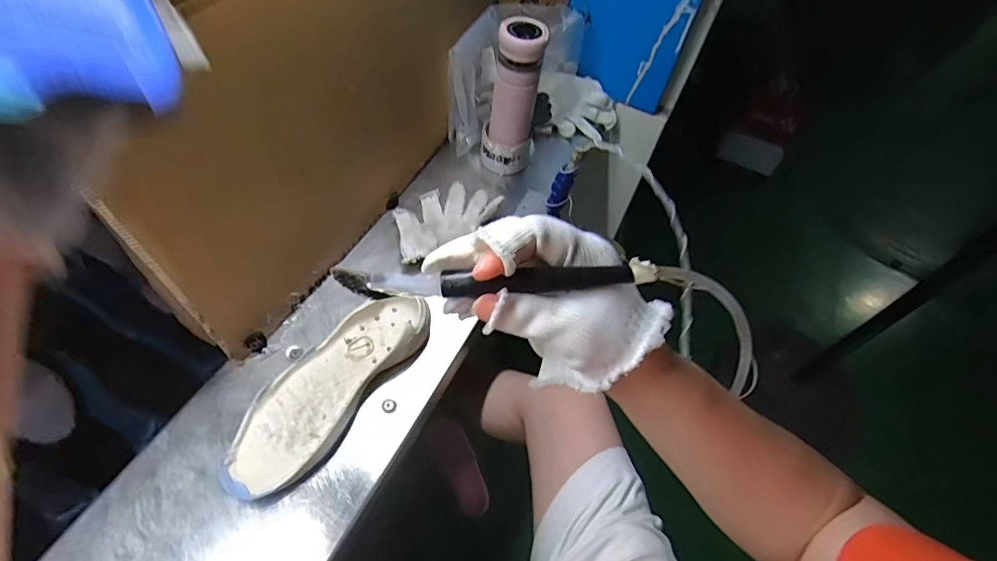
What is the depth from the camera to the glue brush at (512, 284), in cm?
25.5
